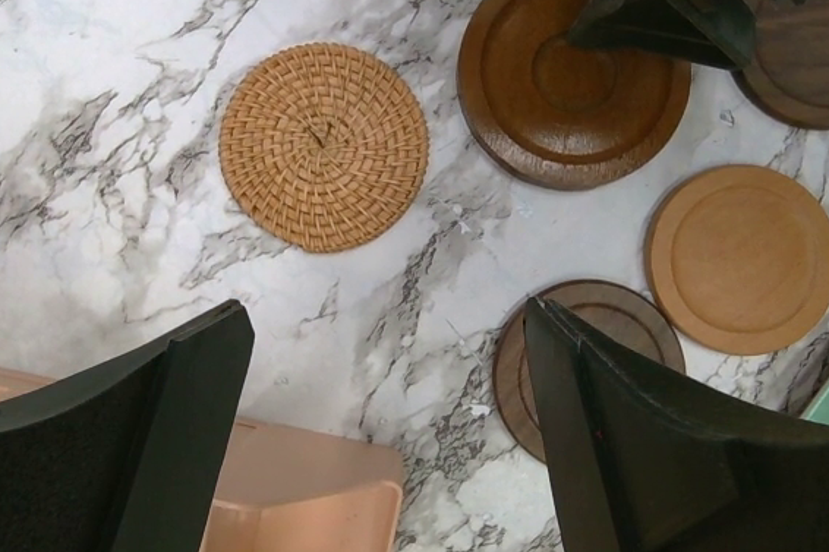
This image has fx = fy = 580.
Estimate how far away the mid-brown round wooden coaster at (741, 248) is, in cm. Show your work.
Actual span ≈ 8.9 cm
Edge pixels: (742, 166), (742, 355)
Span in the image = 355 − 166 = 189 px
Depth = focal length × actual span / span in the image = 580 × 8.9 / 189 = 27.3 cm
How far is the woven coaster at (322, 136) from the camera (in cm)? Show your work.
Actual span ≈ 9.8 cm
Edge pixels: (237, 88), (409, 202)
Span in the image = √((409 − 237)² + (202 − 88)²) = 206 px
Depth = focal length × actual span / span in the image = 580 × 9.8 / 206 = 27.6 cm
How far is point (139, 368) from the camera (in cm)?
9.4
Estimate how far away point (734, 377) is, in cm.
27.1
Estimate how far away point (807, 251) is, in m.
0.269
